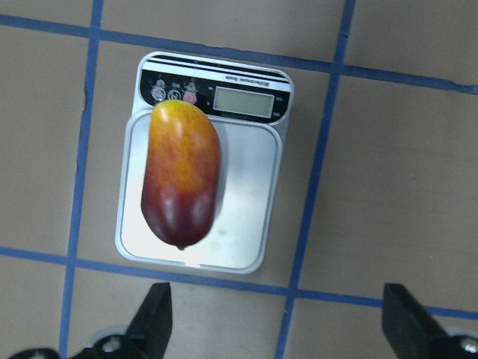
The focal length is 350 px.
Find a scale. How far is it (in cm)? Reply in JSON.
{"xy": [244, 99], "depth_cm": 32.2}
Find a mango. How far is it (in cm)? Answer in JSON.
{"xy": [183, 161], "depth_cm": 25.3}
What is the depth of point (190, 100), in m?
0.322
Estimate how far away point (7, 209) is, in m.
0.355
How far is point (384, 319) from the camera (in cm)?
14.5
